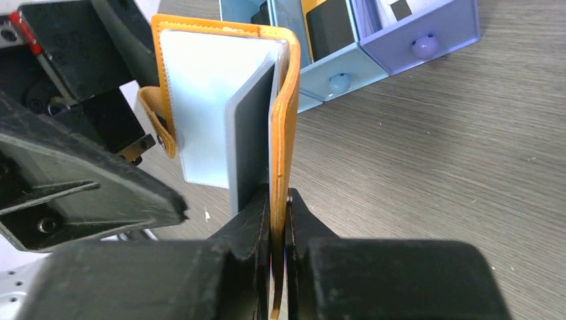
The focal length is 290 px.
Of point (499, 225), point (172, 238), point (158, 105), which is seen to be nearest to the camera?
point (158, 105)

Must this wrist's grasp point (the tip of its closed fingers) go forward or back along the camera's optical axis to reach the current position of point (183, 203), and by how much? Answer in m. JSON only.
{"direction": "back", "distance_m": 0.040}

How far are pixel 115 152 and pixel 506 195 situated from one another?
0.902 ft

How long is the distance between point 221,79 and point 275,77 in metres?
0.039

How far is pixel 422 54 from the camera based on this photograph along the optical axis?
22.3 centimetres

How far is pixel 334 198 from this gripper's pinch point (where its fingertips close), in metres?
0.165

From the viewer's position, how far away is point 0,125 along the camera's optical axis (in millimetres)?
101

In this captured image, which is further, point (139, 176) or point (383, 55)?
point (383, 55)

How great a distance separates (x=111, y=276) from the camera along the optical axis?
0.104ft

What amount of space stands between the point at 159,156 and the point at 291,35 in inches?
18.28

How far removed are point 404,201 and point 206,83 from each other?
0.658ft

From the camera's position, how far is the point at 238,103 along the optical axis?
96 mm

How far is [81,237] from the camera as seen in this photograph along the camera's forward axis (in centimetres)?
12.4

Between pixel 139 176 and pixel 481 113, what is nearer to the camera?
pixel 139 176

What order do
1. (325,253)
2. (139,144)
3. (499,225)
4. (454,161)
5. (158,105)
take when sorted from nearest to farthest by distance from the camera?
(325,253) → (158,105) → (139,144) → (499,225) → (454,161)

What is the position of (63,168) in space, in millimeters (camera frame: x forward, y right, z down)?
(113, -87, 3)

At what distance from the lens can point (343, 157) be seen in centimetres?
30.0

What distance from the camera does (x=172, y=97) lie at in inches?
6.16

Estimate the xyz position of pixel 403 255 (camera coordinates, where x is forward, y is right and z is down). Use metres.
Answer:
(0.034, 0.014, 0.011)

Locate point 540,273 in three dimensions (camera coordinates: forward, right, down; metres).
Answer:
(0.200, 0.179, 0.079)

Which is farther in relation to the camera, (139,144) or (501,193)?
(501,193)

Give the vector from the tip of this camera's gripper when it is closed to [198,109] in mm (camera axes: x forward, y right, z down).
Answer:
(8, -44, -45)

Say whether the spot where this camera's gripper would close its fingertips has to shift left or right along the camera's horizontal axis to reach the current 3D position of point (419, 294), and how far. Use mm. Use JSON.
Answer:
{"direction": "right", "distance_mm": 18}

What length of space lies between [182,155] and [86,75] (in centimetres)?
6.8

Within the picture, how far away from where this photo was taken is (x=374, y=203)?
0.276 meters

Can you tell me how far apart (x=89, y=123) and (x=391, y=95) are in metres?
0.243

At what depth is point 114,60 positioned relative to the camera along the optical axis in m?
0.174
